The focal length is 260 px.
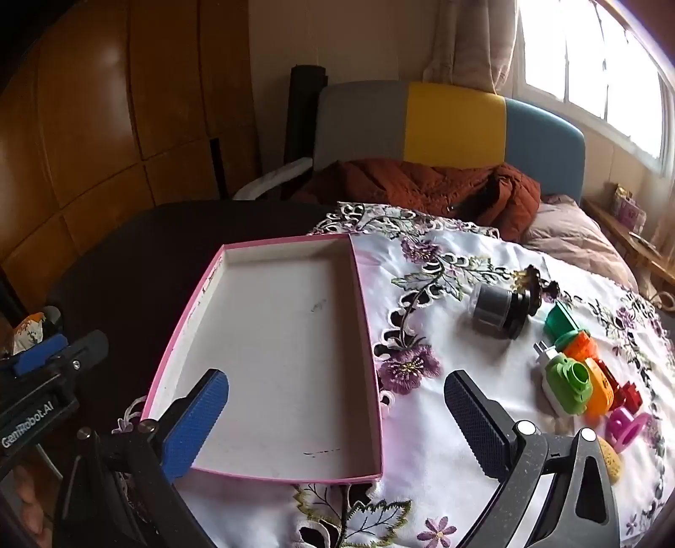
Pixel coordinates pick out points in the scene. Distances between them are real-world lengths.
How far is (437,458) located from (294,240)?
0.307 metres

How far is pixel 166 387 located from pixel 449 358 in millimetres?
264

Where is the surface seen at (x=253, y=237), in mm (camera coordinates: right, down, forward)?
(-142, -100, 427)

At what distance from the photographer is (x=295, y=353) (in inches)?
9.23

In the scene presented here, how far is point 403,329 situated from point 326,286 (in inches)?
4.08

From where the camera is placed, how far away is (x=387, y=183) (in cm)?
67.8

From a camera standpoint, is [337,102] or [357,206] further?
[337,102]

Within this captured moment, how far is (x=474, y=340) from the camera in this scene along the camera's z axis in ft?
0.783

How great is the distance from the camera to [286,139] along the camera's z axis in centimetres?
103.3

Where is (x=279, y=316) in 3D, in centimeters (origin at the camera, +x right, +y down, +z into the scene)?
(-6.0, 2.3, 27.2)

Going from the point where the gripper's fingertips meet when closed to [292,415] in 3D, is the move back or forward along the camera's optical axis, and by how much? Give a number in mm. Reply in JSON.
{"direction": "forward", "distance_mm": 59}

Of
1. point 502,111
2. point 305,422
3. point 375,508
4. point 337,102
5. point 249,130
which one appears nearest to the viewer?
point 375,508

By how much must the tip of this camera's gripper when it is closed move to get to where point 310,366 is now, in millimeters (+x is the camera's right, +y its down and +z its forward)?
(-23, 27, 94)

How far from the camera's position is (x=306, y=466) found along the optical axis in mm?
156

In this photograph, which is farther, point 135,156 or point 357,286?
point 135,156

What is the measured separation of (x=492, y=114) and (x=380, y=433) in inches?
39.97

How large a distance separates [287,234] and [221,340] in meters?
0.233

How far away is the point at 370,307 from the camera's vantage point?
0.937 ft

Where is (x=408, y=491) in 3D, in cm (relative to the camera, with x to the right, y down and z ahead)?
(4.9, 13.5, 13.5)

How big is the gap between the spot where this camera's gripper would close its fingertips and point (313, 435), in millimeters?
85

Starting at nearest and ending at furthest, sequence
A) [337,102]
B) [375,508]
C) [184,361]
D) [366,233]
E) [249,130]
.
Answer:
1. [375,508]
2. [184,361]
3. [366,233]
4. [337,102]
5. [249,130]

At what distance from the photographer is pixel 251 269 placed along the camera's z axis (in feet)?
1.124

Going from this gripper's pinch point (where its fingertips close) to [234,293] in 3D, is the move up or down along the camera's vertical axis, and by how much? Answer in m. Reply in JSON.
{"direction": "up", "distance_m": 0.038}

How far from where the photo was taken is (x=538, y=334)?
240mm

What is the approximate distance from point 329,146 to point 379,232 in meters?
0.718

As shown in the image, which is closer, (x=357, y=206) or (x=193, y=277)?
(x=193, y=277)

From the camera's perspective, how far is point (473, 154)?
715 mm
